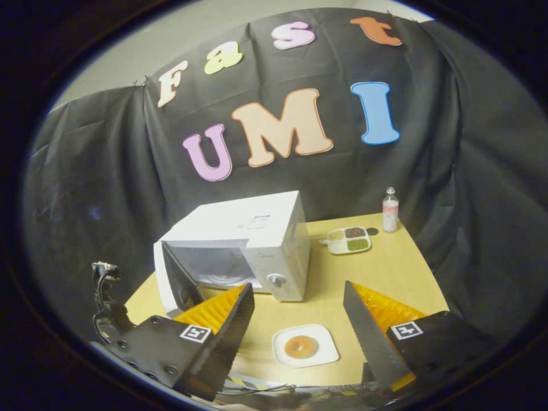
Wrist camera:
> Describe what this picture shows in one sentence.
A gripper with two black and orange fingers faces a wooden table holding a white microwave, a plate with a round orange-brown item, a divided tray and a bottle, with colourful letters on a black curtain behind.
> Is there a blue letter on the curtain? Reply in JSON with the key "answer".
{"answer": "yes"}
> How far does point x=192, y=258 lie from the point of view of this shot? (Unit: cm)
60.0
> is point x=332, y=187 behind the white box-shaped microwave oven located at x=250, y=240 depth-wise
Yes
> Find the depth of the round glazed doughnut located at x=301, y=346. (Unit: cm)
28.5
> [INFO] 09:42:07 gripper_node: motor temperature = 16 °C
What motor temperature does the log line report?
The log line reports a motor temperature of 16 °C.
